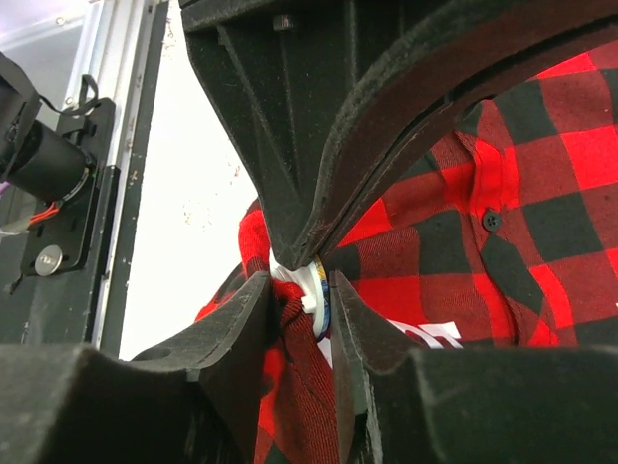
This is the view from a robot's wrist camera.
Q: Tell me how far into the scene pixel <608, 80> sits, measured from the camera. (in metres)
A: 0.242 m
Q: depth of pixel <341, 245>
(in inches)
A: 8.3 in
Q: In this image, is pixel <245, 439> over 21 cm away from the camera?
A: nope
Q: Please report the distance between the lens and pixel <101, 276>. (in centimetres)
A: 35.4 cm
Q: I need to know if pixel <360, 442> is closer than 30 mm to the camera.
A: nope
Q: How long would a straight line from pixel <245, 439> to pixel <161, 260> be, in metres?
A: 0.266 m
